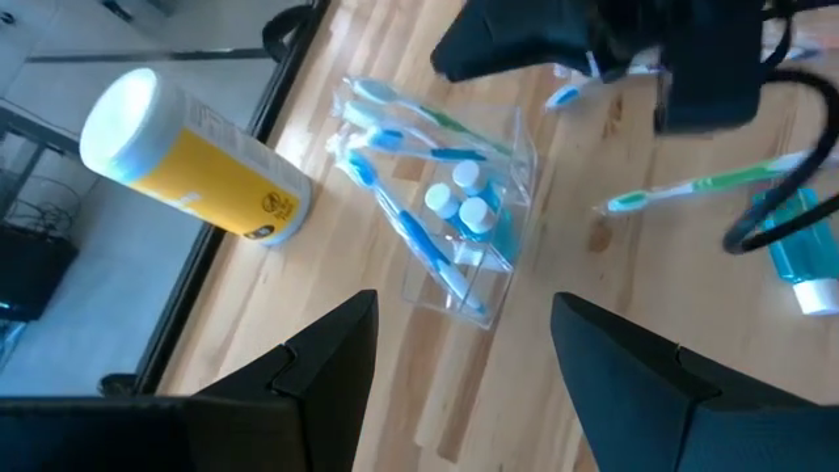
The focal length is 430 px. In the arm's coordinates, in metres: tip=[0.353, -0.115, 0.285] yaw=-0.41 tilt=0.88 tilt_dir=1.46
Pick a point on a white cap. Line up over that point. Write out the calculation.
White cap: pixel (817, 293)
Spot straight below the gripper: (550, 411)
Error right in the image ≈ 0.182 m
Error up in the image ≈ 0.062 m
Image right, in the arm's axes = (cos(yaw), sin(yaw)) = (cos(-0.41), sin(-0.41)) = (0.917, -0.399)
Image up, in the arm's axes = (-sin(yaw), cos(yaw)) = (0.399, 0.917)
Move = error right · image right + error up · image up = 0.182 · (0.917, -0.399) + 0.062 · (0.399, 0.917) = (0.192, -0.016) m
New position = tip + move = (0.353, -0.115) + (0.192, -0.016) = (0.545, -0.131) m
Distance to move = √(0.192² + (-0.016)²) = 0.193 m
Lined up to begin with (within 0.02 m)? 0.193 ≥ 0.02, so no
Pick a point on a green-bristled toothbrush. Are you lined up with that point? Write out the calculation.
Green-bristled toothbrush: pixel (631, 202)
Spot straight below the gripper: (550, 411)
Error right in the image ≈ 0.089 m
Error up in the image ≈ 0.154 m
Image right, in the arm's axes = (cos(yaw), sin(yaw)) = (cos(-0.41), sin(-0.41)) = (0.917, -0.399)
Image up, in the arm's axes = (-sin(yaw), cos(yaw)) = (0.399, 0.917)
Move = error right · image right + error up · image up = 0.089 · (0.917, -0.399) + 0.154 · (0.399, 0.917) = (0.143, 0.106) m
New position = tip + move = (0.353, -0.115) + (0.143, 0.106) = (0.496, -0.009) m
Distance to move = √(0.143² + 0.106²) = 0.178 m
Lined up (within 0.02 m)? 0.178 ≥ 0.02, so no
